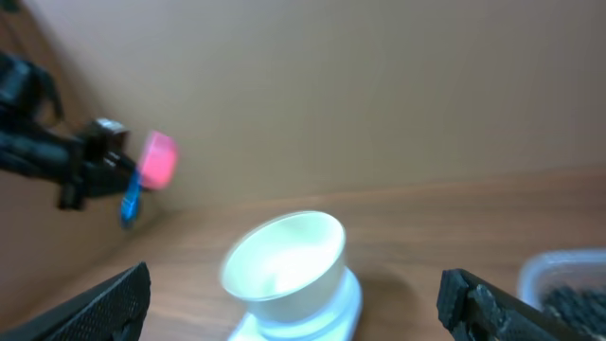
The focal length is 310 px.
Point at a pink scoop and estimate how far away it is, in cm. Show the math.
Location: (161, 152)
Edge pixels: (149, 187), (166, 136)
Size in the image = √((166 − 149)² + (187 − 136)²) = 54 px
True size ≈ 7.1 cm
Depth = focal length × true size / size in the image = 310 × 7.1 / 54 = 40.8 cm
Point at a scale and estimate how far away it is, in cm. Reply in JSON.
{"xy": [329, 325], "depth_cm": 35.4}
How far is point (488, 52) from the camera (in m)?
0.477
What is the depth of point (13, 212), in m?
0.759
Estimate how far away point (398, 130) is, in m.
0.594
